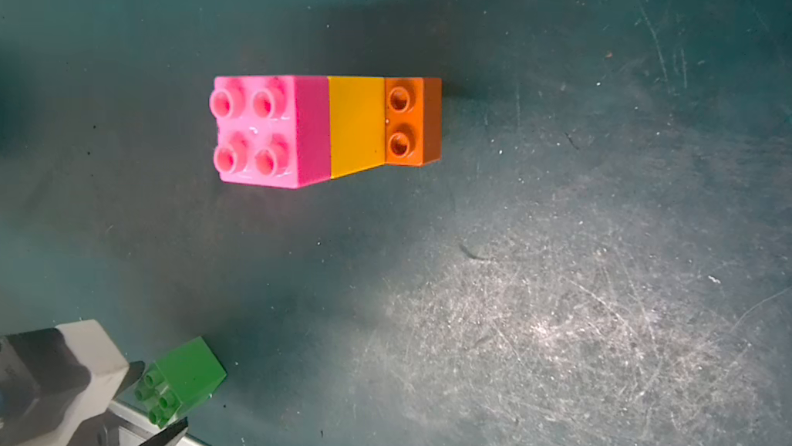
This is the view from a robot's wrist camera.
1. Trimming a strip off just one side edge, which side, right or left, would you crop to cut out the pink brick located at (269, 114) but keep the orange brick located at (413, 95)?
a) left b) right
a
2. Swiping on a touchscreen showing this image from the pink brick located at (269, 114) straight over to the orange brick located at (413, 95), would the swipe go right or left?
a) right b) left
a
